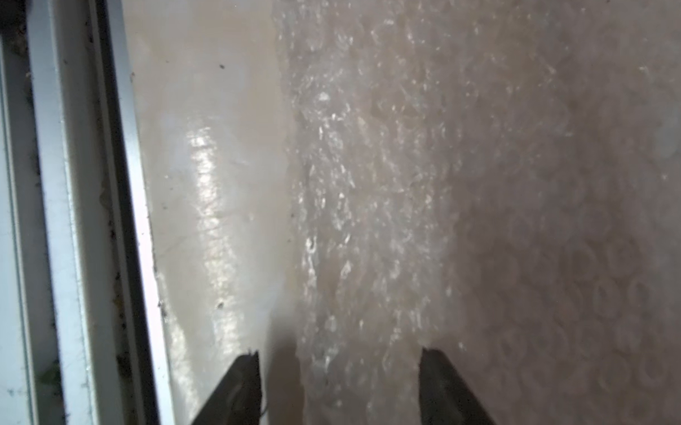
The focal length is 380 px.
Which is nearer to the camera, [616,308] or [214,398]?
[214,398]

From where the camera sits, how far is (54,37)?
0.361ft

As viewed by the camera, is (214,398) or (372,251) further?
(372,251)

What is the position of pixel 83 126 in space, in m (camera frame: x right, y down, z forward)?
(-0.079, -0.025, 0.113)

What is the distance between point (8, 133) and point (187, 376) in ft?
0.282

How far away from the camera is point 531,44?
0.114 m

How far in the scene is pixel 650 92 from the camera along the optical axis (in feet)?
0.376

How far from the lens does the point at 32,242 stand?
4.34 inches

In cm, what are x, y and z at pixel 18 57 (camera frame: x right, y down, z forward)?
(-10.0, -4.5, 11.2)

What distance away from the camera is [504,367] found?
0.112 m

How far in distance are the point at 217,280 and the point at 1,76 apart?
0.288 feet

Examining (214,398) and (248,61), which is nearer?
(214,398)

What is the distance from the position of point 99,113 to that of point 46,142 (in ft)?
0.053

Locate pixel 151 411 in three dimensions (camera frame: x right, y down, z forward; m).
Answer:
(-0.054, 0.053, 0.114)

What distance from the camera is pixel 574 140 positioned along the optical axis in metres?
0.114

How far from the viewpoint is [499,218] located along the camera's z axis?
4.48 inches

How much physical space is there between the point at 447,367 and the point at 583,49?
9.8cm

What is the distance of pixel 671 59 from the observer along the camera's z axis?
115 millimetres

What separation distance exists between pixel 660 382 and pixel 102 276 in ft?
0.534

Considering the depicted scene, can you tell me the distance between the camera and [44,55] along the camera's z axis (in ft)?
0.361

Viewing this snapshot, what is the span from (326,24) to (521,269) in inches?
3.54
